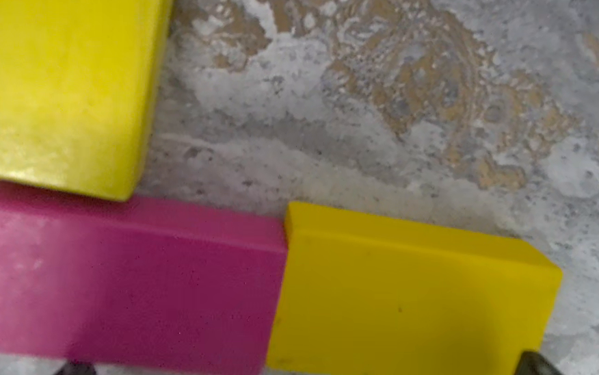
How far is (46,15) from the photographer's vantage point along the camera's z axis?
7.5 cm

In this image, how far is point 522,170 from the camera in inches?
4.36

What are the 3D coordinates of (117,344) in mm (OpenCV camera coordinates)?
(-35, 28, 96)

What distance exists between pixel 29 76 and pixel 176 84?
0.027 metres

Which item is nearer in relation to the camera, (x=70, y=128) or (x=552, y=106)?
(x=70, y=128)

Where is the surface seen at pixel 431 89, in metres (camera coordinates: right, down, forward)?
(0.030, -0.021, 0.102)

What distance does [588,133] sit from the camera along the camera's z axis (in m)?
0.110

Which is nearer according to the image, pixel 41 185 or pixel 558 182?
pixel 41 185

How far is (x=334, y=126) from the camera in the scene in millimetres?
102

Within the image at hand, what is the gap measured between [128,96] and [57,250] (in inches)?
1.18

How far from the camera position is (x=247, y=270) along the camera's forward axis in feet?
0.306

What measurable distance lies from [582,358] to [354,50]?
102mm

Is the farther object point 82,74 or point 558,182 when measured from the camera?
point 558,182

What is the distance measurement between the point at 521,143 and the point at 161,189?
84 millimetres

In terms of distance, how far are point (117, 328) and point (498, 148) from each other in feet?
0.296

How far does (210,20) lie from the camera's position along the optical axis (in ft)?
0.301

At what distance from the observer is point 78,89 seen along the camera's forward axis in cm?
7.9

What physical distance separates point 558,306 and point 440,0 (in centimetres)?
8.2

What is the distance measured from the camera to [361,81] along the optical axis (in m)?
0.099

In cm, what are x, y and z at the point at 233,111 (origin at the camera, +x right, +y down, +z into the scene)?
(-1.4, -1.6, 9.8)

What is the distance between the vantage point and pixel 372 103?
0.332 feet
